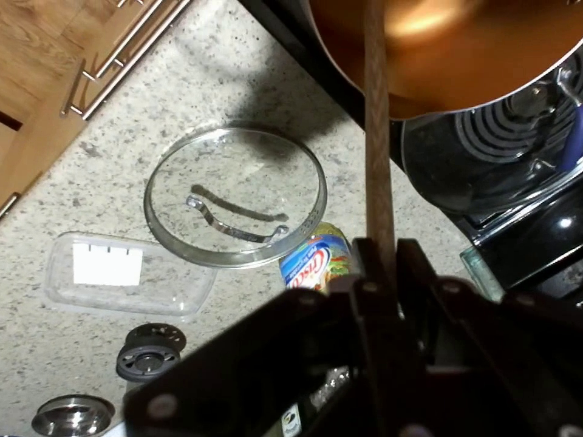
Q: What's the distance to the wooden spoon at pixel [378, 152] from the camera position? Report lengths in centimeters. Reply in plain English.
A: The depth is 16.8 centimeters.
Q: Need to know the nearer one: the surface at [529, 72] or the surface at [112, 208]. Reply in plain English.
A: The surface at [529, 72] is closest.
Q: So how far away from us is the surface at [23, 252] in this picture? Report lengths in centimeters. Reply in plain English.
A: Looks like 58.3 centimeters.
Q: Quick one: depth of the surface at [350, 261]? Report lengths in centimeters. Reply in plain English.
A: 59.3 centimeters or so.
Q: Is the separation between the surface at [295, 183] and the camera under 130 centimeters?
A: yes
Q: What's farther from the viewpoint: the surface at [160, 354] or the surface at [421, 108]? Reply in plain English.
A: The surface at [160, 354] lies farther out.
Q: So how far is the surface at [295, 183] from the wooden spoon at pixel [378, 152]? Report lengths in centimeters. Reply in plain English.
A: Roughly 41.5 centimeters.
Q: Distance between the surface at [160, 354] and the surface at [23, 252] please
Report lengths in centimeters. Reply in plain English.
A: Roughly 24.6 centimeters in a straight line.
